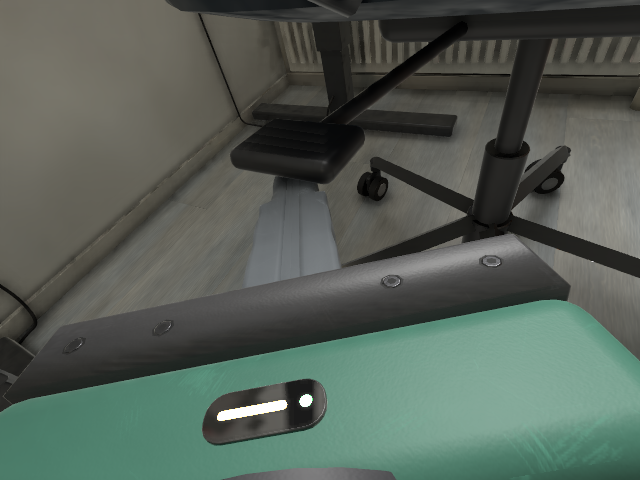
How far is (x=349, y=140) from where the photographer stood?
160mm

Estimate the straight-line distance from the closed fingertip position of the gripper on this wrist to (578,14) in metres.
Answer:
0.215

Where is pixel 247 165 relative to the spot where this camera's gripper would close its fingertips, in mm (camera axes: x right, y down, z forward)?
(-24, -10, -17)

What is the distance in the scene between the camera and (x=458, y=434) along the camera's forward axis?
0.138 ft

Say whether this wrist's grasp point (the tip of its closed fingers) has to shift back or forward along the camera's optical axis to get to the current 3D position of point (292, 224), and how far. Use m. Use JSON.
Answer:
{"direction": "back", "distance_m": 0.059}

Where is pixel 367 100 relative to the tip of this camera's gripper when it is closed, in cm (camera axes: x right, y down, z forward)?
(3.9, -5.3, 1.0)

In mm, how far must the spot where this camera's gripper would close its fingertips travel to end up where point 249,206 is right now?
685

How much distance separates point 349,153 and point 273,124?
0.173 ft

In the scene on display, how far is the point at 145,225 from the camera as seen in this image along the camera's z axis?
87.1cm

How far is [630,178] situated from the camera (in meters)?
0.678

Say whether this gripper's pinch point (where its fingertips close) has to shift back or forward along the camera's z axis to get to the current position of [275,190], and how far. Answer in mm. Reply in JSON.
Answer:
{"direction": "back", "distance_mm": 25}

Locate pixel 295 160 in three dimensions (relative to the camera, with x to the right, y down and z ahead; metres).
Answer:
(-0.011, -0.036, 0.152)

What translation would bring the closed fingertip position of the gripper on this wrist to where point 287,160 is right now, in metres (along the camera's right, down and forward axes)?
(-0.003, -0.009, -0.030)

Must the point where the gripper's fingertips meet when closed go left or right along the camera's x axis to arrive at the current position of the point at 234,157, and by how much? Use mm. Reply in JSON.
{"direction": "left", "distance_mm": 31}

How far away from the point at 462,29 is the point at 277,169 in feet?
0.624

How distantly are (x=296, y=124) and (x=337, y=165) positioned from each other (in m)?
0.046

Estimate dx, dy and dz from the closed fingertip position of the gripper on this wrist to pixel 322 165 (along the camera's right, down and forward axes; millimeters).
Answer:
(13, -5, -37)

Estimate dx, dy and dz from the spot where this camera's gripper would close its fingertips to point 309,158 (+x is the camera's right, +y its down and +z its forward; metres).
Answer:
(0.007, -0.009, -0.033)

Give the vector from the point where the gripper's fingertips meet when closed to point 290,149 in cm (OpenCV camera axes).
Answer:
(-0.2, -1.6, -2.4)

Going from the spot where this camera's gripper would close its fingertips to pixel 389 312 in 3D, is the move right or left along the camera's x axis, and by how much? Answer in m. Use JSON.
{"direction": "right", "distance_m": 0.025}
